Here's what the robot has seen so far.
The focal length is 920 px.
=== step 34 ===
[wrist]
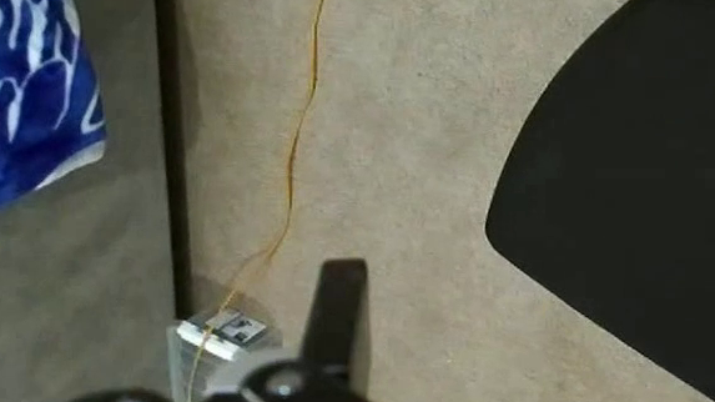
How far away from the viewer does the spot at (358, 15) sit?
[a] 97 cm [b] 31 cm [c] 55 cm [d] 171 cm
[d] 171 cm
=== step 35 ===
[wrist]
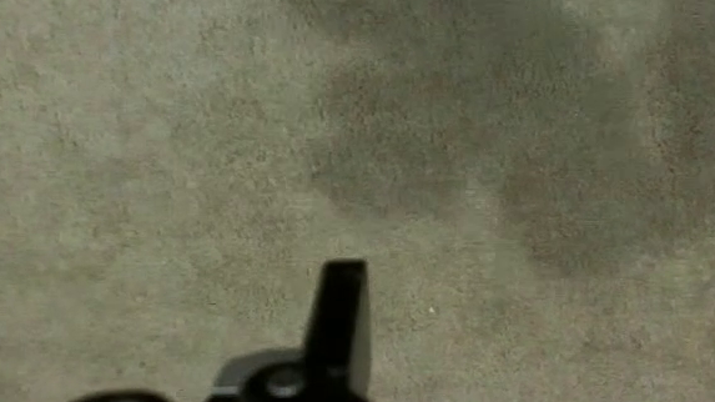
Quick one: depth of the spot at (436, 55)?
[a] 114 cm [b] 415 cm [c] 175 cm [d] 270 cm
[a] 114 cm
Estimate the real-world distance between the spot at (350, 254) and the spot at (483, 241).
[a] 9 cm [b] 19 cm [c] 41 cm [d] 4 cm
[b] 19 cm
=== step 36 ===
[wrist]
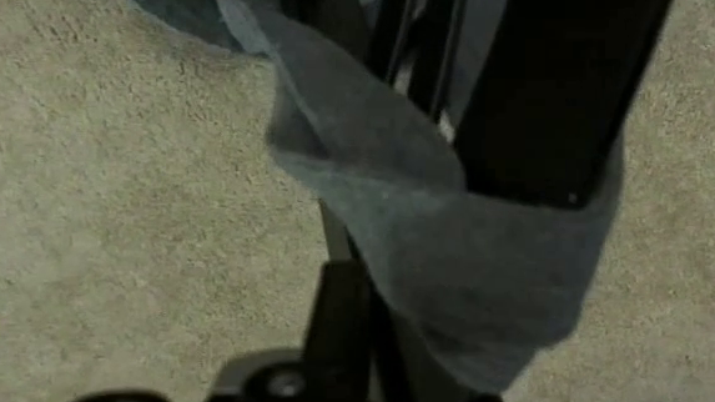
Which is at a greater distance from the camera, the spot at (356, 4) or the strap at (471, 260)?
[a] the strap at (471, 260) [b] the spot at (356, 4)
[b] the spot at (356, 4)
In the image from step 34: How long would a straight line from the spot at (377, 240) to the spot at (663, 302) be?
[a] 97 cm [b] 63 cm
[a] 97 cm
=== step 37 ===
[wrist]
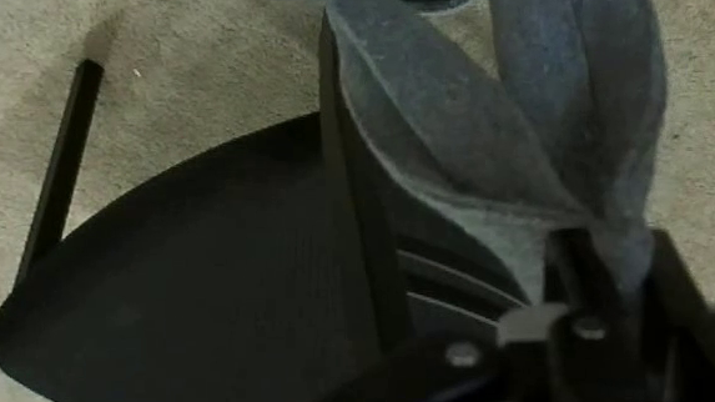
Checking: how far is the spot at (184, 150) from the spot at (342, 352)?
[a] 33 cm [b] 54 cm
[b] 54 cm
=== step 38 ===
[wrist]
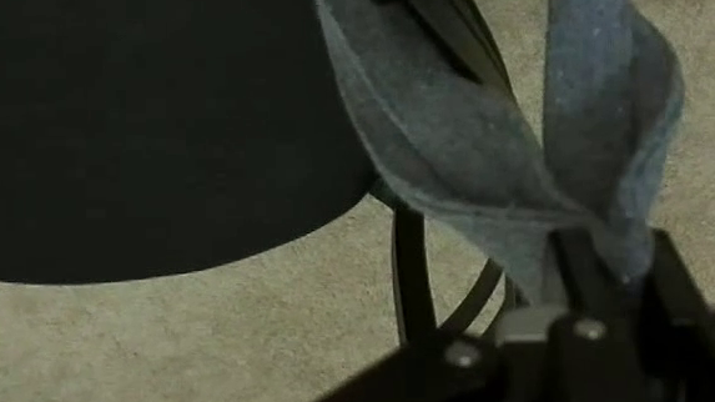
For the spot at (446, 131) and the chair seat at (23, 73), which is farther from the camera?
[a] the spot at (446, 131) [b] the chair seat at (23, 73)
[b] the chair seat at (23, 73)
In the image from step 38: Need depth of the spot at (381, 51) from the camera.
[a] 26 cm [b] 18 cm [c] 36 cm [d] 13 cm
[b] 18 cm
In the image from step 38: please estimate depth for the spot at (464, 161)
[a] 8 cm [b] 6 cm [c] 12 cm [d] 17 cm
[d] 17 cm
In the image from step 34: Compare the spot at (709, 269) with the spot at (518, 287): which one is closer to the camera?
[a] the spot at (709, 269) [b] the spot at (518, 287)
[a] the spot at (709, 269)
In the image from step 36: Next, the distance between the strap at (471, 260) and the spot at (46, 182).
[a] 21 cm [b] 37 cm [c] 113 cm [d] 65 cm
[c] 113 cm
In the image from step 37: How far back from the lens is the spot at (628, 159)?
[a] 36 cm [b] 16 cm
[b] 16 cm
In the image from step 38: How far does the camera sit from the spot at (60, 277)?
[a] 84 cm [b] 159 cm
[a] 84 cm
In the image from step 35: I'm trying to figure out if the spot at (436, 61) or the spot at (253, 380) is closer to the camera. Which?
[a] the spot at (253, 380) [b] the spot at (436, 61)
[a] the spot at (253, 380)
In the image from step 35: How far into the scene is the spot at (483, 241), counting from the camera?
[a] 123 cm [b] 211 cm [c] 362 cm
[a] 123 cm
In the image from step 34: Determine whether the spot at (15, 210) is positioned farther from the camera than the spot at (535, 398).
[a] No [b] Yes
[a] No
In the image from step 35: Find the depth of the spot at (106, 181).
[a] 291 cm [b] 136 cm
[b] 136 cm
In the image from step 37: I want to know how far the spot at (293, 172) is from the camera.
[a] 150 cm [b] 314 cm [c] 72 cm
[c] 72 cm
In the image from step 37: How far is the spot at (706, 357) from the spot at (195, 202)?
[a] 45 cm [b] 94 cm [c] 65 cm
[c] 65 cm
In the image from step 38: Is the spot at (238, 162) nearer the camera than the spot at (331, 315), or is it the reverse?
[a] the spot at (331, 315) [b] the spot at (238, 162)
[b] the spot at (238, 162)
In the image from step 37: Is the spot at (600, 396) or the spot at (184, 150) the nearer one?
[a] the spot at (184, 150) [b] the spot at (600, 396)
[b] the spot at (600, 396)
